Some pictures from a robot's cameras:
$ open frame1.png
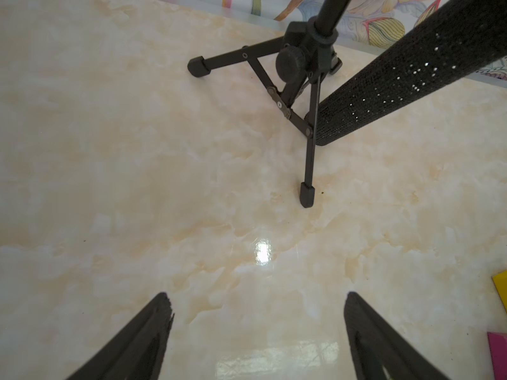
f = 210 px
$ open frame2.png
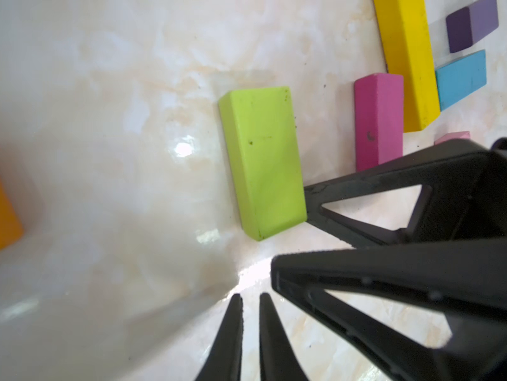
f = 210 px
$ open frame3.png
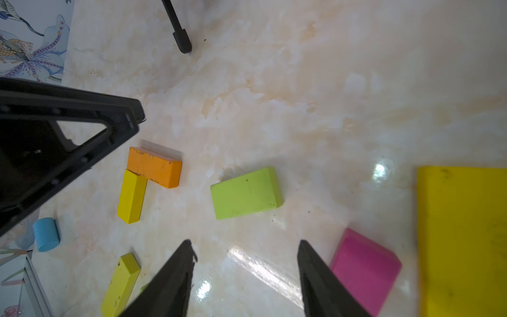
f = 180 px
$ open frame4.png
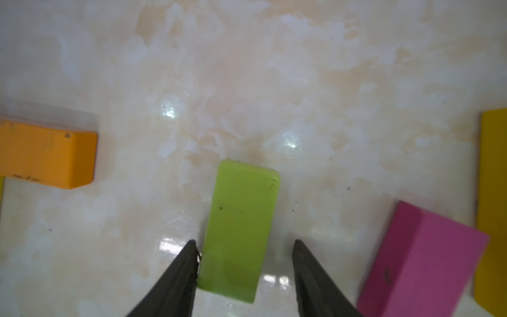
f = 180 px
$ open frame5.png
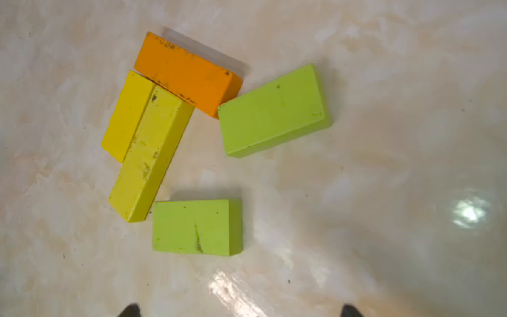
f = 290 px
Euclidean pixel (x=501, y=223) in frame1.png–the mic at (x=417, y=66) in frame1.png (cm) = 26.8
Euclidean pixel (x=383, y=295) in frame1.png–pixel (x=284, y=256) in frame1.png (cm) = 10.3
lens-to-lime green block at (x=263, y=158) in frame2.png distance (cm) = 9.0
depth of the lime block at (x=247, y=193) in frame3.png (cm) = 14.7
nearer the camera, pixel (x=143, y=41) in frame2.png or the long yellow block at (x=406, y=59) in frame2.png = pixel (x=143, y=41) in frame2.png
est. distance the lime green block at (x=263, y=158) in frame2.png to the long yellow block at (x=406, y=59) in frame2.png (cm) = 12.6
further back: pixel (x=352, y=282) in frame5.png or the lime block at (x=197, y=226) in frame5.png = lime block at (x=197, y=226) in frame5.png
